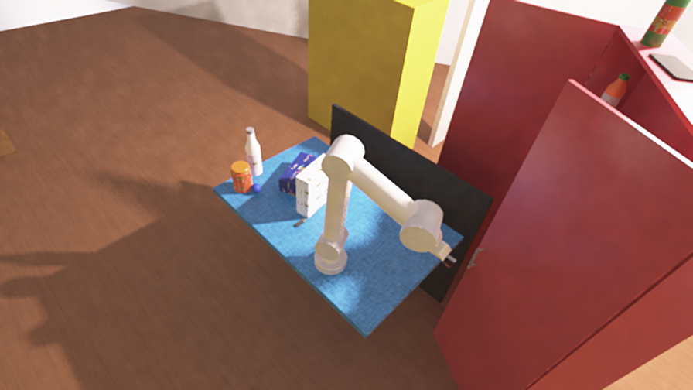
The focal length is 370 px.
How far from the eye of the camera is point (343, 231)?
1267mm

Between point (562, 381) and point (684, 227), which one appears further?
point (562, 381)

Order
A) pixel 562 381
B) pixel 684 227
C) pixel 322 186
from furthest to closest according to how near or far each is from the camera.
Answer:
pixel 322 186
pixel 562 381
pixel 684 227

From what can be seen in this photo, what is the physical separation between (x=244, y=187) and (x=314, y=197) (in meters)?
0.315

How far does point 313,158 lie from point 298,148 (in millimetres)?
189

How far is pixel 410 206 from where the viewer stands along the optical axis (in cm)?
92.2

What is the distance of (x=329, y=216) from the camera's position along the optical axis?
3.748 ft

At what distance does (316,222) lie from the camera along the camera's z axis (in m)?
1.492

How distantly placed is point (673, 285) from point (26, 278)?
2686 mm

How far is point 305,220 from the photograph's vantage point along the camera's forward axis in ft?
4.885

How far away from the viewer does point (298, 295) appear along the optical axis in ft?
6.614

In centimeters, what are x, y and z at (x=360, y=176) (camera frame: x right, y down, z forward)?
(3.5, -4.7, 96.0)

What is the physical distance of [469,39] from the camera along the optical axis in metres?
2.490

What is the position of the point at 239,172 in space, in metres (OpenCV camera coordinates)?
(-0.433, -0.089, 1.493)

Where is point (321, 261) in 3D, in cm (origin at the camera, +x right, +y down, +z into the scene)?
(-9.0, 23.6, 131.9)

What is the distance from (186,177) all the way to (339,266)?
5.713 feet

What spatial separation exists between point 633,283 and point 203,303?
1822mm

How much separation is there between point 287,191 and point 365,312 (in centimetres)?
62.6

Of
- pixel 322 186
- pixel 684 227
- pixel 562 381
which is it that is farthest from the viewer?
pixel 322 186

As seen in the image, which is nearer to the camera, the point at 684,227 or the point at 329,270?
the point at 684,227

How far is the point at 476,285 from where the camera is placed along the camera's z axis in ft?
4.791

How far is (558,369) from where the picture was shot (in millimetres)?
1130
